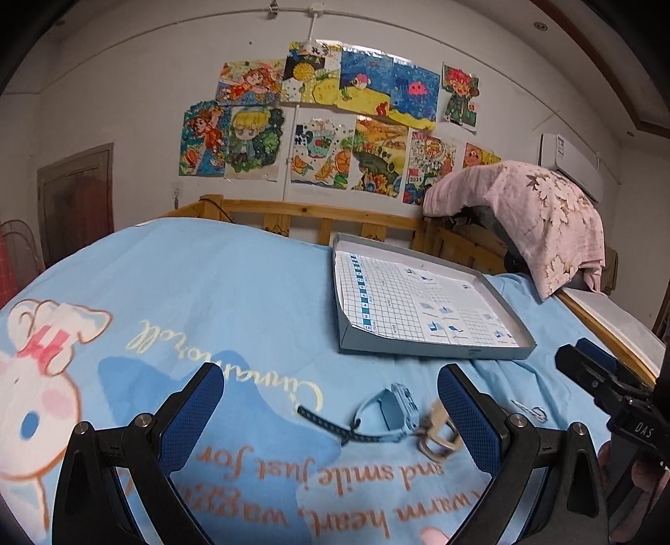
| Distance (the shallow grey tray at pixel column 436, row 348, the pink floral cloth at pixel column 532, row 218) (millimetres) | 533 |
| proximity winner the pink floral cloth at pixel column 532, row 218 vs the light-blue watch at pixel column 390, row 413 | light-blue watch |
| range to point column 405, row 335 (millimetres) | 333 |
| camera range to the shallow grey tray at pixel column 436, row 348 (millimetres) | 295 |
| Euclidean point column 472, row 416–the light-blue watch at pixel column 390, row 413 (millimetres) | 167 |
